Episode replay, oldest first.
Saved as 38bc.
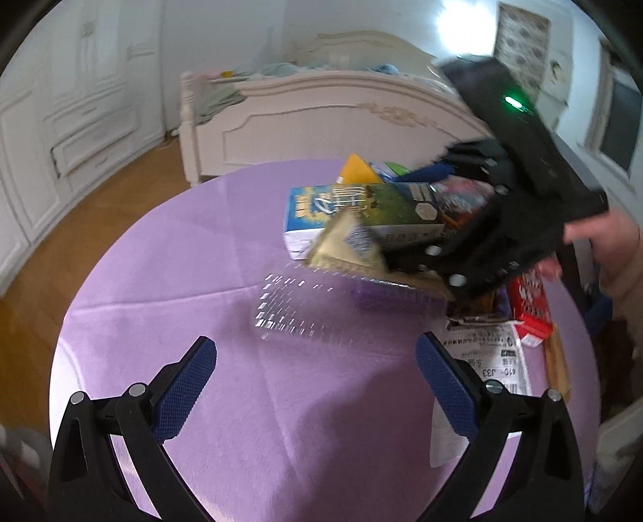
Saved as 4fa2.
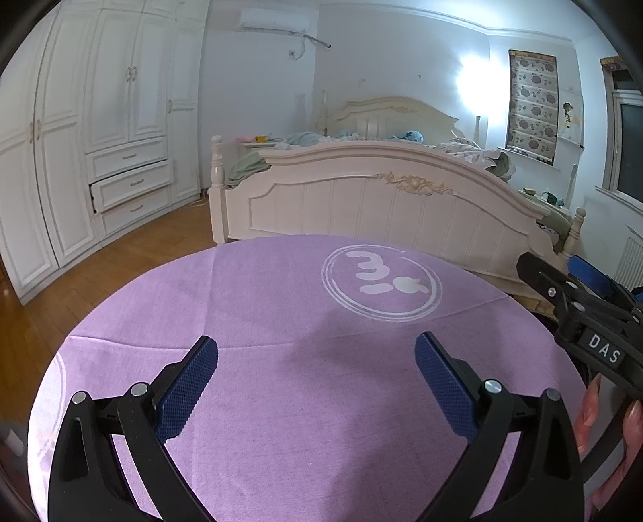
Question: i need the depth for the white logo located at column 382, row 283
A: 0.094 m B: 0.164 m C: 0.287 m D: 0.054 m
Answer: C

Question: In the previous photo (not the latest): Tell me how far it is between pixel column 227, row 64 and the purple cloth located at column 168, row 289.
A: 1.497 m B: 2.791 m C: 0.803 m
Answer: B

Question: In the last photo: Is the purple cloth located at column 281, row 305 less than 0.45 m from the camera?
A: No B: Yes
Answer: B

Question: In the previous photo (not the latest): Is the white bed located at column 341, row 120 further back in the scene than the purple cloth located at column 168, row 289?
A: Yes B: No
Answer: A

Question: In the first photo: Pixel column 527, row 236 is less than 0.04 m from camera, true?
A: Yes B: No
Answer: B

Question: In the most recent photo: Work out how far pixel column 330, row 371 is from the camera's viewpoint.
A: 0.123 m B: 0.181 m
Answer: B

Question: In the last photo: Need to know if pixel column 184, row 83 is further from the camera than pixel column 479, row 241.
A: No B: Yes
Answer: B

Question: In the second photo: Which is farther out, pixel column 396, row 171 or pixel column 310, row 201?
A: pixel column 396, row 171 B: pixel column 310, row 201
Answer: B

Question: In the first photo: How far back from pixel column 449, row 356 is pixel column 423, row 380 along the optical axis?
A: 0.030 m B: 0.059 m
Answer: B

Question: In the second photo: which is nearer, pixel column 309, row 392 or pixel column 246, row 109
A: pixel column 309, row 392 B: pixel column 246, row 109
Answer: A

